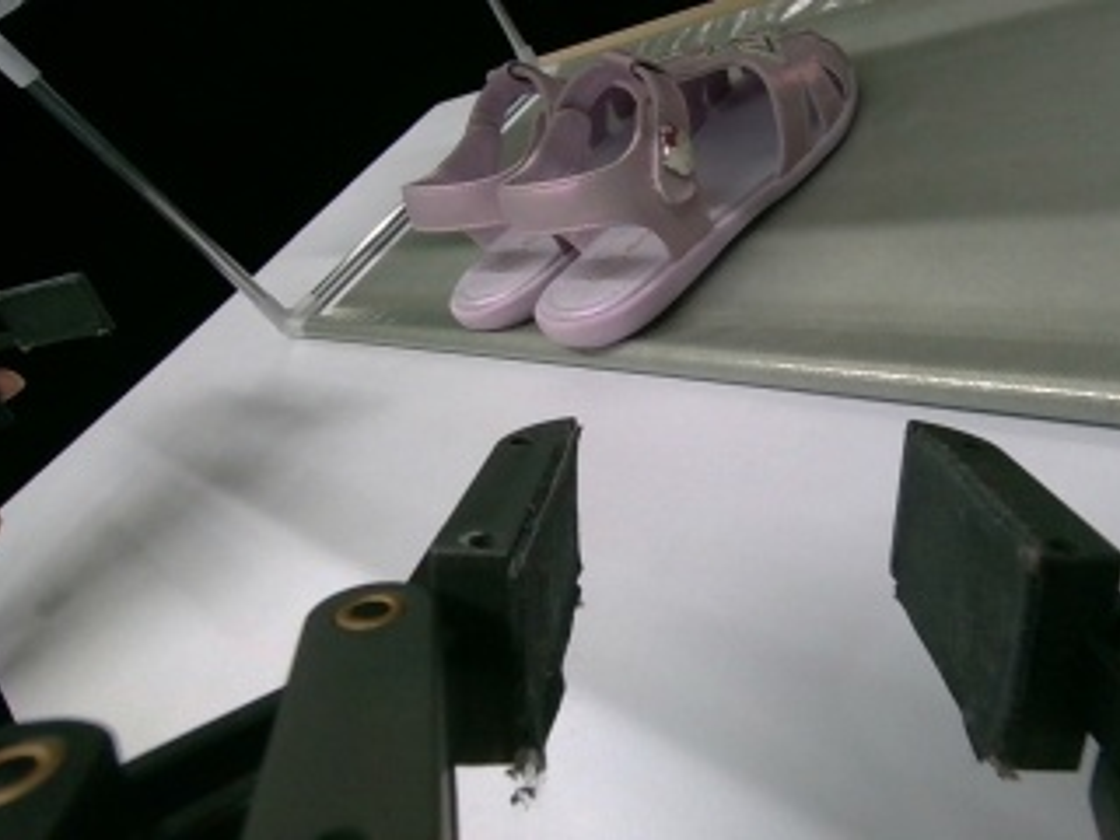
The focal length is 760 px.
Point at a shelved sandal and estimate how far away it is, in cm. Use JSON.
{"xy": [652, 197], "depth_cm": 24.1}
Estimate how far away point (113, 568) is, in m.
0.373
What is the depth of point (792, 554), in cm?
18.4
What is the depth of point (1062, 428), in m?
0.170
